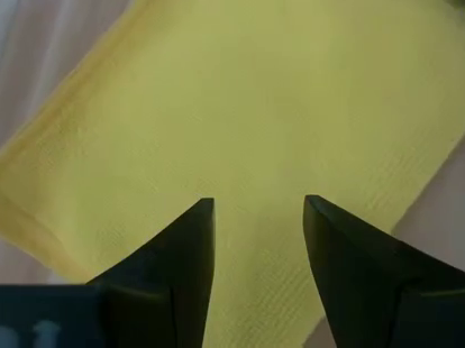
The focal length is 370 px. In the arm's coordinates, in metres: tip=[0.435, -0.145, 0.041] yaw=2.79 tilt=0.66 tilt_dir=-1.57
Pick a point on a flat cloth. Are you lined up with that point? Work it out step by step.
Flat cloth: at (256, 223)
Where the gripper would land if lowered vertically: (275, 222)
Gap right in the image: about -0.008 m
Gap up in the image: about -0.001 m
Image right, in the arm's axes = (cos(yaw), sin(yaw)) = (cos(2.79), sin(2.79)) = (-0.939, 0.344)
Image up, in the arm's axes = (-sin(yaw), cos(yaw)) = (-0.344, -0.939)
Move = gap right * image right + gap up * image up = -0.008 * (-0.939, 0.344) + (-0.001) * (-0.344, -0.939) = (0.008, -0.002) m
Target = tip + move = (0.435, -0.145) + (0.008, -0.002) = (0.443, -0.147) m
Length of the move = sqrt(0.008^2 + (-0.002)^2) = 0.008 m
Lined up (within 0.02 m)? 0.008 < 0.02, so yes
